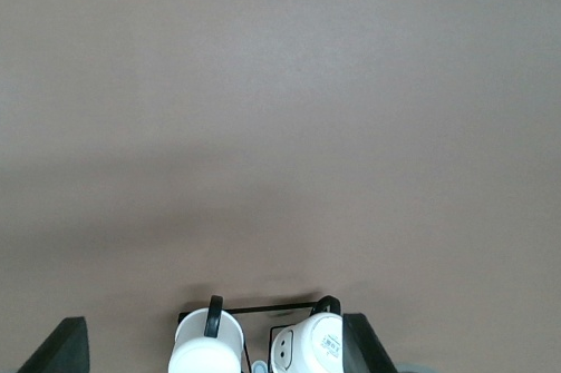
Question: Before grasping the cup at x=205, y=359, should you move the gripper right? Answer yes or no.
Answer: No

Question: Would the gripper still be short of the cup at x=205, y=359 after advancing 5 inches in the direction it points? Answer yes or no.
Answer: Yes

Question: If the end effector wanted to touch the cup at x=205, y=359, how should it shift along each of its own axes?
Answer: 1.2 inches left; 8.0 inches down; 12.4 inches forward

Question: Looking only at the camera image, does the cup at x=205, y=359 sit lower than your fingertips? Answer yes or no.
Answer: Yes

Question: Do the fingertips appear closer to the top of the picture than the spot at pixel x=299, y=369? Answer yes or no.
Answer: Yes

